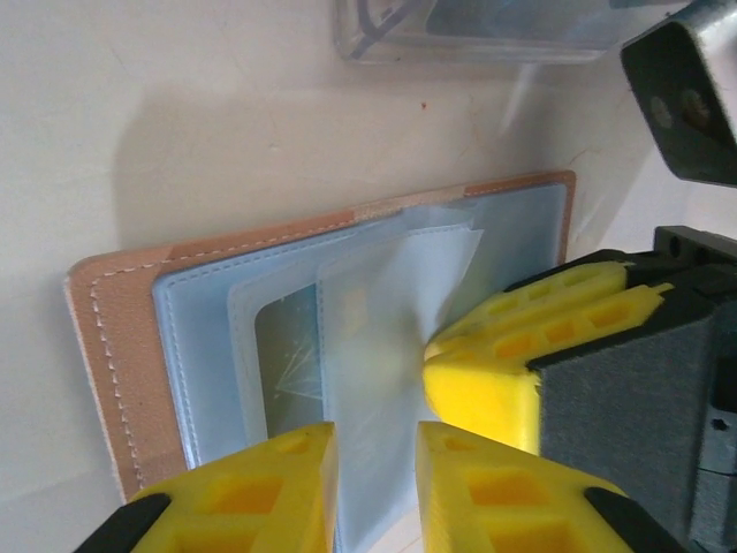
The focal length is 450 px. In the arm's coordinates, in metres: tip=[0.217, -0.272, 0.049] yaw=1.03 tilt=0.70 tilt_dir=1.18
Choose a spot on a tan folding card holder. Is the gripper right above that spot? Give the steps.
Tan folding card holder: pixel (108, 287)
Going straight down, the gripper lands at: (307, 387)
Gap right in the image ≈ -0.037 m
Gap up in the image ≈ 0.035 m
Image right, in the arm's axes = (cos(yaw), sin(yaw)) = (cos(1.03), sin(1.03)) = (0.515, 0.857)
Image up, in the arm's axes = (-sin(yaw), cos(yaw)) = (-0.857, 0.515)
Move = gap right × image right + gap up × image up = -0.037 × (0.515, 0.857) + 0.035 × (-0.857, 0.515) = (-0.049, -0.014) m
Target = tip + move = (0.217, -0.272) + (-0.049, -0.014) = (0.168, -0.286) m
Distance to move = √((-0.049)² + (-0.014)²) = 0.051 m
Lined up (within 0.02 m)? 0.051 ≥ 0.02, so no
